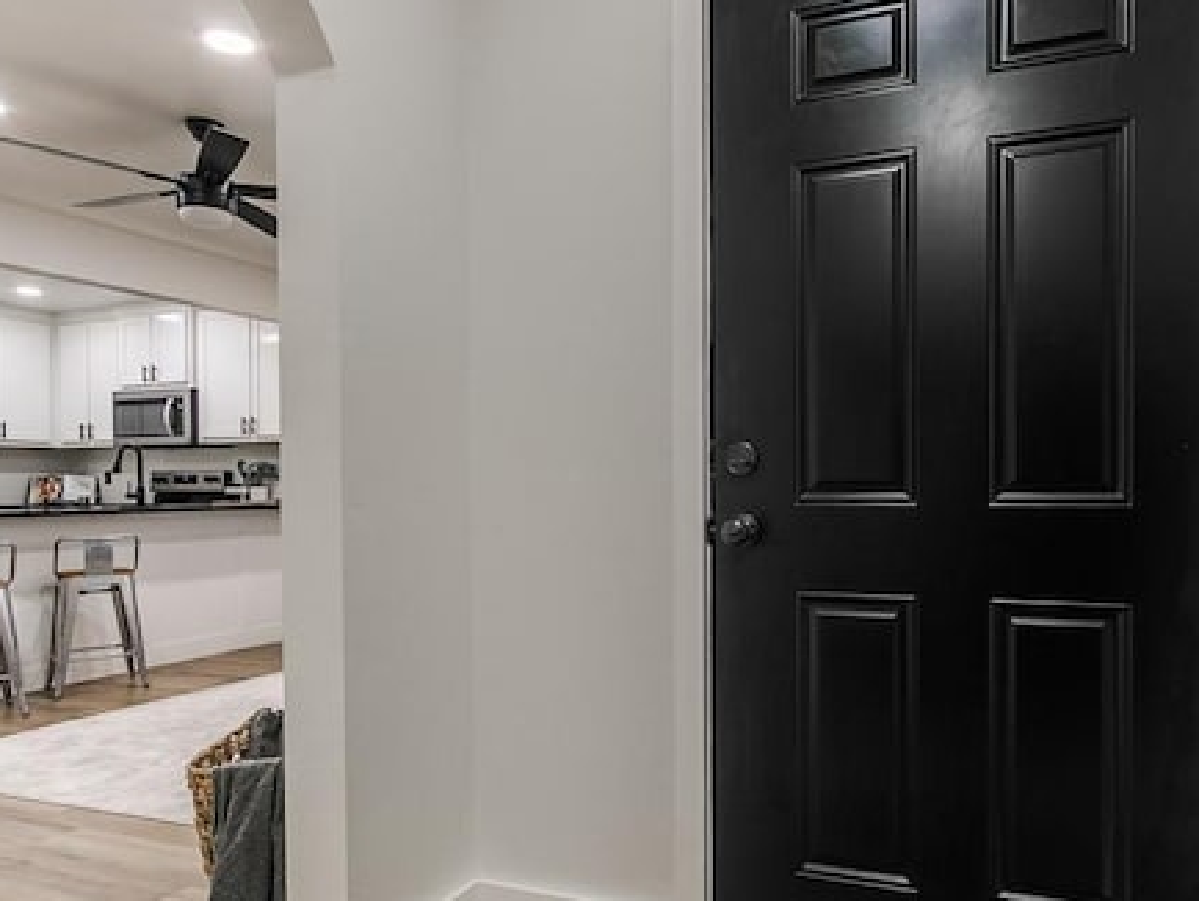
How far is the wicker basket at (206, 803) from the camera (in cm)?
204.9
